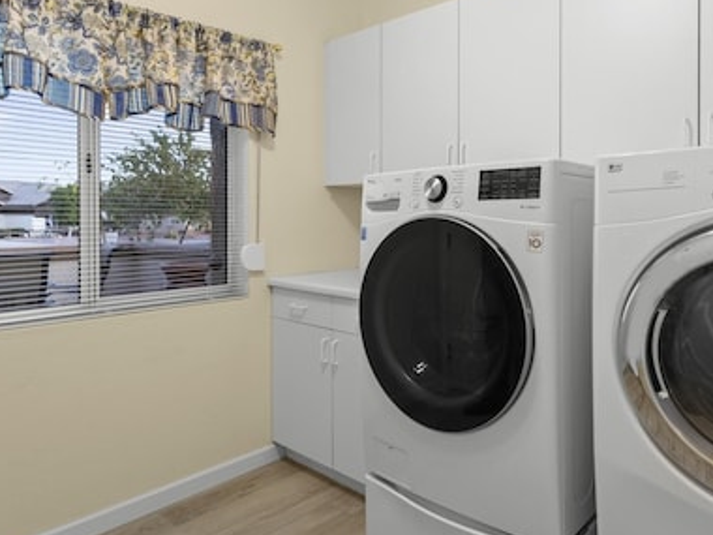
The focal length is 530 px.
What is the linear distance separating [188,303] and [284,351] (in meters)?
0.47

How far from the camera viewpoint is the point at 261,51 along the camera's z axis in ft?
7.92

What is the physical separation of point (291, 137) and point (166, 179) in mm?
619

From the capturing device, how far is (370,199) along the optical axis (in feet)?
5.25

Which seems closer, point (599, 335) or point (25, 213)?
point (599, 335)

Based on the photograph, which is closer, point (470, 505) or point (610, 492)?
point (610, 492)

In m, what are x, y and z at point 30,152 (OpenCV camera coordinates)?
(-1.10, -0.40, 1.98)

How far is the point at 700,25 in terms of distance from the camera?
1.38 metres

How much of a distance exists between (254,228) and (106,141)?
677 mm

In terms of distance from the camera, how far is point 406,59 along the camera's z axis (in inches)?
88.0

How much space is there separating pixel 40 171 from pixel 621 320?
6.39 feet

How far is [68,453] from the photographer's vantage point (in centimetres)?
207

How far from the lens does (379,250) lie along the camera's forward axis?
1.56m

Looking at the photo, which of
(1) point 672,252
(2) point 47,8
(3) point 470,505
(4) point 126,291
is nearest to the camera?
(1) point 672,252

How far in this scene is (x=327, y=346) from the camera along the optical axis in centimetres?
224

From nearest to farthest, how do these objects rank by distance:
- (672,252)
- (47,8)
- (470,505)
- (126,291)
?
(672,252) < (470,505) < (47,8) < (126,291)

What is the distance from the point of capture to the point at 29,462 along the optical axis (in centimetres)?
199

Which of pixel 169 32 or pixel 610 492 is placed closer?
pixel 610 492

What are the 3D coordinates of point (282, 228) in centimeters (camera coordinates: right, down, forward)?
(-34, -20, 260)

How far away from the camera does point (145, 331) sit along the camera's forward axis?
7.31 feet

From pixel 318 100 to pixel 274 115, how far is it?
0.30 metres

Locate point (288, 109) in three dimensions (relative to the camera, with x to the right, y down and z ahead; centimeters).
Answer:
(-31, -77, 257)

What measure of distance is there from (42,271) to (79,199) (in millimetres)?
280
